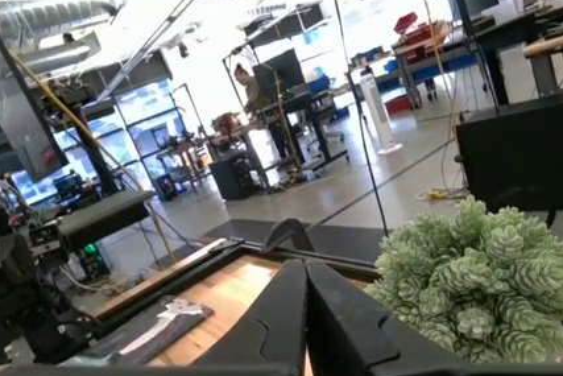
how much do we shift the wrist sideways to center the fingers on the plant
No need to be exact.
right by 12 centimeters
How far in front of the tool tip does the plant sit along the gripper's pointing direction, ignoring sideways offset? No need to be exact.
approximately 13 centimeters
